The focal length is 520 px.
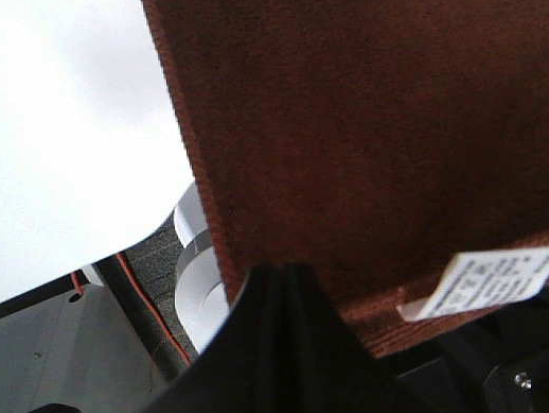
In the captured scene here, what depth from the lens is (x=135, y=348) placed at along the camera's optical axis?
3.619 ft

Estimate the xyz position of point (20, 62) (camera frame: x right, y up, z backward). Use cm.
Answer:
(-11.1, 6.3, -22.6)

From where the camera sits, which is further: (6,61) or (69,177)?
(69,177)

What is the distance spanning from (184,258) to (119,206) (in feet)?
0.936

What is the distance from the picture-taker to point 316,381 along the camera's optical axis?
0.075 m

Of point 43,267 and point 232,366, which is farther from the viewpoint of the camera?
point 43,267

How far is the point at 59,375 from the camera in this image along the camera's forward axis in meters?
0.796

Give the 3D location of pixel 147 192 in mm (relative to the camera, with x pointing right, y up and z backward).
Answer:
(-63, 7, -262)

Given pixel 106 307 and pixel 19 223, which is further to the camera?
pixel 106 307

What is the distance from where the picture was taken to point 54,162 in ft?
0.813

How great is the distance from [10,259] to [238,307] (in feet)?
0.689

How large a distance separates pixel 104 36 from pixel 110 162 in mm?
59

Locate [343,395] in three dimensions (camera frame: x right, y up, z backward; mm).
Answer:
(9, -25, -72)

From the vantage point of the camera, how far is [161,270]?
1124mm

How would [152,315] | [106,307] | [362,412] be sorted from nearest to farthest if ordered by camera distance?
[362,412] → [106,307] → [152,315]

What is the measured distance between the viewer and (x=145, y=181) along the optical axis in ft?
0.849

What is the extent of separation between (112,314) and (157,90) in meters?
0.888

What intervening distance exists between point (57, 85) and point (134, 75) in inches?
1.32

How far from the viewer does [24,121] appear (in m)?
0.237

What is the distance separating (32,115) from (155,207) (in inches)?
2.79

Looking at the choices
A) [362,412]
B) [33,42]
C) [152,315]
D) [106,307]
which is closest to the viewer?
[362,412]

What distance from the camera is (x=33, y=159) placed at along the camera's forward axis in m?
0.246

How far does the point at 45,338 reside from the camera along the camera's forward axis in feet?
2.874
